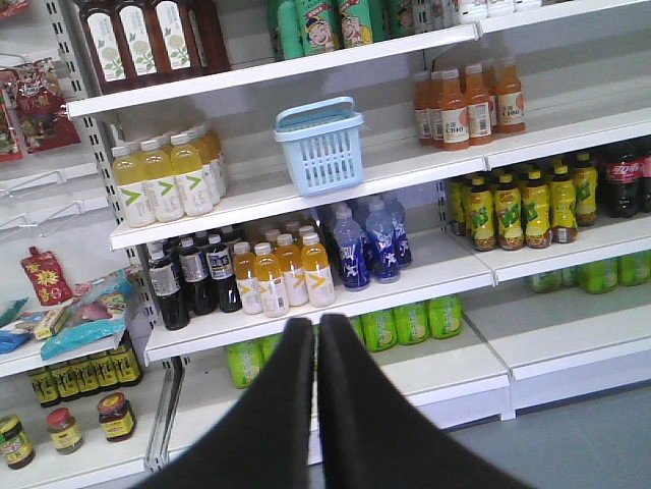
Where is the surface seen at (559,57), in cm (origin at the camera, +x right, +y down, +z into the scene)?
(73.1, -49.1, 149.9)

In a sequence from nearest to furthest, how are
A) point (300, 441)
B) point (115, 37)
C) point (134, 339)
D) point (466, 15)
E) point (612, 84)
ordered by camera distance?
point (300, 441) < point (115, 37) < point (466, 15) < point (612, 84) < point (134, 339)

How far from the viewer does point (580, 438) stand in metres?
1.25

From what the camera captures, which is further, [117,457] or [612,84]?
[612,84]

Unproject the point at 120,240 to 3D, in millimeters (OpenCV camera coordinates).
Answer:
(-433, 39, 1139)

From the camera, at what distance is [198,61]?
3.782 ft

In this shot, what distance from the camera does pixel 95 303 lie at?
1.31 metres

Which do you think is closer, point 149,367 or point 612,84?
point 612,84

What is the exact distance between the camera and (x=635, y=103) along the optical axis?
1.32 metres

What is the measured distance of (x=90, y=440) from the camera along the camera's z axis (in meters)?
1.34

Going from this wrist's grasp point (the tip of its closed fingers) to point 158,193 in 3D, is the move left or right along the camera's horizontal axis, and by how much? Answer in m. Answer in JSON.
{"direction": "left", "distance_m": 0.347}

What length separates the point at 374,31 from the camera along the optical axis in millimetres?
1335

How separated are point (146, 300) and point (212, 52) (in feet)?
2.40

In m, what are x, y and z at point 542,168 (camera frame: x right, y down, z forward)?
(0.567, -0.136, 1.247)

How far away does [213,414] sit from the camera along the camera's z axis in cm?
136.1

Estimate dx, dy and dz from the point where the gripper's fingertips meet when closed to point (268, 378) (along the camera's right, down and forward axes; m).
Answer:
(-0.008, -0.003, -0.032)

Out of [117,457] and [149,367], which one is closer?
[117,457]

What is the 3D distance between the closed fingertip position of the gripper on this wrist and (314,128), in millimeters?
976

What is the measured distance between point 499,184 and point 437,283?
0.30 meters

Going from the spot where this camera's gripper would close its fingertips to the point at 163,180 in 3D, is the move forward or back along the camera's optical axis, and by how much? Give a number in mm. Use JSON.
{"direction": "forward", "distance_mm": 1005}

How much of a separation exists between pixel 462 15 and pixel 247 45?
56.0 centimetres

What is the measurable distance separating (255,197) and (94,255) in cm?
58.2

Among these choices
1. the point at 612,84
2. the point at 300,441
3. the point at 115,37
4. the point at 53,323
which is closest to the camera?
the point at 300,441

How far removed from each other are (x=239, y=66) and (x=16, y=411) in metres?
1.22

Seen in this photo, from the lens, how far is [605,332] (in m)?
1.31

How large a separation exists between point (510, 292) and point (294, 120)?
3.169 feet

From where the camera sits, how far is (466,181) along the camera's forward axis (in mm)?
1393
